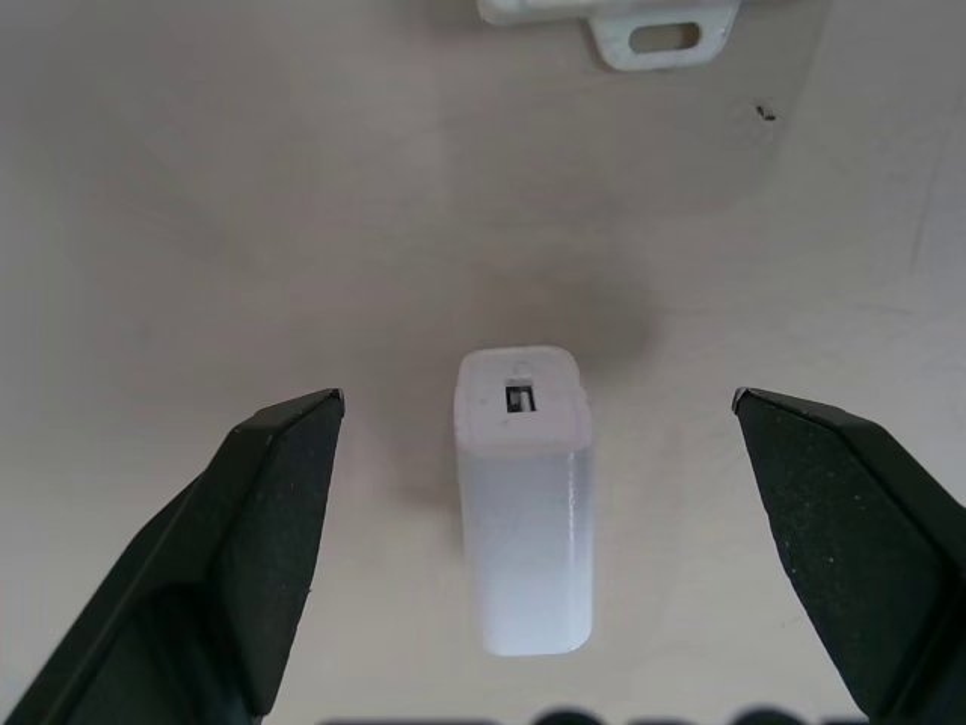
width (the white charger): 0.02 m
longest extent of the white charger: 0.06 m
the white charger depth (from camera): 0.10 m
